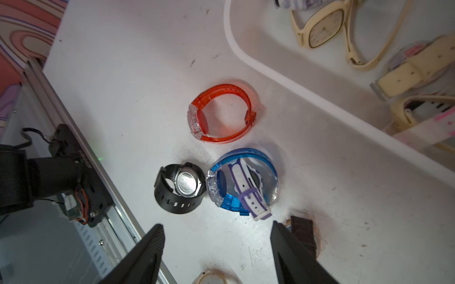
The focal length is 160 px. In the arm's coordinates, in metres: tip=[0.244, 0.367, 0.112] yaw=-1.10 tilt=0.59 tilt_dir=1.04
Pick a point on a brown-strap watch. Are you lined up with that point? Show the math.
Brown-strap watch: at (302, 228)
Spot straight below the gripper: (242, 202)
Error right in the picture ≈ 0.053 m
Error up in the picture ≈ -0.025 m
Picture right, in the arm's axes = (cos(yaw), sin(yaw)) = (cos(-1.10), sin(-1.10)) = (0.454, -0.891)
Picture up, in the arm's axes = (-sin(yaw), cos(yaw)) = (0.891, 0.454)
Move = error right × picture right + error up × picture up = 0.053 × (0.454, -0.891) + (-0.025) × (0.891, 0.454) = (0.002, -0.059) m
Target = tip + move = (0.244, 0.367) + (0.002, -0.059) = (0.246, 0.308) m
Length of the move = √(0.002² + (-0.059)²) = 0.059 m
Lined up (within 0.02 m)? 0.059 ≥ 0.02, so no
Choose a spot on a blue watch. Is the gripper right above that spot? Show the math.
Blue watch: at (229, 201)
Spot straight below the gripper: (242, 202)
Error right in the picture ≈ -0.020 m
Error up in the picture ≈ -0.008 m
Picture right, in the arm's axes = (cos(yaw), sin(yaw)) = (cos(-1.10), sin(-1.10)) = (0.454, -0.891)
Picture up, in the arm's axes = (-sin(yaw), cos(yaw)) = (0.891, 0.454)
Move = error right × picture right + error up × picture up = -0.020 × (0.454, -0.891) + (-0.008) × (0.891, 0.454) = (-0.016, 0.014) m
Target = tip + move = (0.244, 0.367) + (-0.016, 0.014) = (0.228, 0.381) m
Length of the move = √((-0.016)² + 0.014²) = 0.021 m
Lined up (within 0.02 m)? 0.021 ≥ 0.02, so no
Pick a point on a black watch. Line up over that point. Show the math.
Black watch: at (181, 188)
Spot straight below the gripper: (242, 202)
Error right in the picture ≈ -0.082 m
Error up in the picture ≈ -0.001 m
Picture right, in the arm's axes = (cos(yaw), sin(yaw)) = (cos(-1.10), sin(-1.10)) = (0.454, -0.891)
Picture up, in the arm's axes = (-sin(yaw), cos(yaw)) = (0.891, 0.454)
Move = error right × picture right + error up × picture up = -0.082 × (0.454, -0.891) + (-0.001) × (0.891, 0.454) = (-0.038, 0.073) m
Target = tip + move = (0.244, 0.367) + (-0.038, 0.073) = (0.206, 0.440) m
Length of the move = √((-0.038)² + 0.073²) = 0.082 m
Lined up before moving (within 0.02 m)? 0.082 ≥ 0.02, so no
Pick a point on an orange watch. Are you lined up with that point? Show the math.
Orange watch: at (196, 120)
Spot straight below the gripper: (242, 202)
Error right in the picture ≈ -0.054 m
Error up in the picture ≈ 0.075 m
Picture right, in the arm's axes = (cos(yaw), sin(yaw)) = (cos(-1.10), sin(-1.10)) = (0.454, -0.891)
Picture up, in the arm's axes = (-sin(yaw), cos(yaw)) = (0.891, 0.454)
Move = error right × picture right + error up × picture up = -0.054 × (0.454, -0.891) + 0.075 × (0.891, 0.454) = (0.042, 0.082) m
Target = tip + move = (0.244, 0.367) + (0.042, 0.082) = (0.286, 0.449) m
Length of the move = √(0.042² + 0.082²) = 0.092 m
Lined up (within 0.02 m)? 0.092 ≥ 0.02, so no
